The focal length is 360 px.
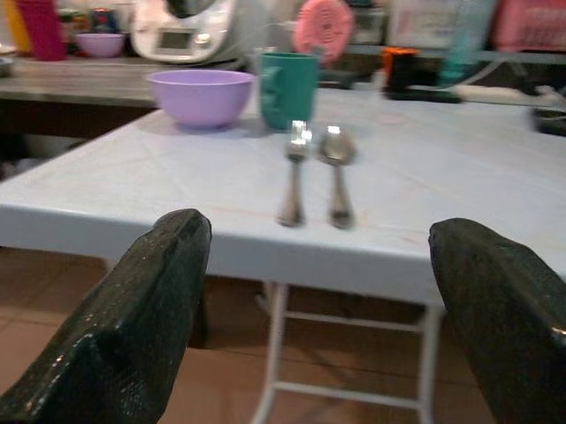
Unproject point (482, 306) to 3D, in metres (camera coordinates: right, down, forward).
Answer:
(0.043, 0.021, 0.075)

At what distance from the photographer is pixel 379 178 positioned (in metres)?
0.35

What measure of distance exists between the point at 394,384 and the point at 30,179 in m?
0.92

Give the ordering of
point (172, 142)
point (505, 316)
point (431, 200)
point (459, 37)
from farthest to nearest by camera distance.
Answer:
point (459, 37) → point (172, 142) → point (431, 200) → point (505, 316)

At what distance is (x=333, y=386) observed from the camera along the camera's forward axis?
90.1 cm

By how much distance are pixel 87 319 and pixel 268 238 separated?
0.640ft

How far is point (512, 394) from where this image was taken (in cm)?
6.7

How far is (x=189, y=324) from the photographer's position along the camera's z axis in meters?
0.08

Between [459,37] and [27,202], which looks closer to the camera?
[27,202]

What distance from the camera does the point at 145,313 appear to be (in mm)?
61

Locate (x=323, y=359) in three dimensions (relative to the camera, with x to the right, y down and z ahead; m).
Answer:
(0.114, 0.414, 0.970)

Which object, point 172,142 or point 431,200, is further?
point 172,142

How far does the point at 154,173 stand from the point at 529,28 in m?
0.91

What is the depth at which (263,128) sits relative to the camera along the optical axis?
18.88 inches

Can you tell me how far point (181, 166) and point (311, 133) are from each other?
0.616 ft

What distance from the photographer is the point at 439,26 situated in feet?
2.69

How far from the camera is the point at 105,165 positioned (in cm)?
35.5

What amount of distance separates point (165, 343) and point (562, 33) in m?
1.07

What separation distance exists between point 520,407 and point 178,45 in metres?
1.06

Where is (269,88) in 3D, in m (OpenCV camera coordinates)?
(-0.014, -0.140, 0.424)

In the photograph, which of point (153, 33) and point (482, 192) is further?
point (153, 33)

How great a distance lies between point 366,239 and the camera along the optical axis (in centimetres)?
24.9

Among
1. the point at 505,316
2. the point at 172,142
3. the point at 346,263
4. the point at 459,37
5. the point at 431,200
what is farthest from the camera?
the point at 459,37
